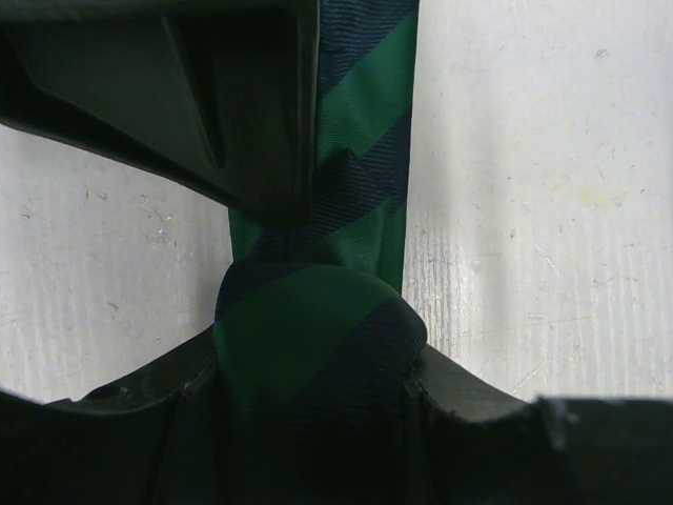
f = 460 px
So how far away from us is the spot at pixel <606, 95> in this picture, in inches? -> About 6.5 in.
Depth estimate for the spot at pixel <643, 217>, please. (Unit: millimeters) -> About 167 mm.
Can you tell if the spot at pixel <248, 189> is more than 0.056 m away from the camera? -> Yes.
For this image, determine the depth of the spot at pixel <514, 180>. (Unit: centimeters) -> About 16.3 cm.
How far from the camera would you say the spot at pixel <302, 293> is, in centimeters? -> About 10.0 cm.
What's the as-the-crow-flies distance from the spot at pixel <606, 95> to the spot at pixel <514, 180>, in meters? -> About 0.048 m.
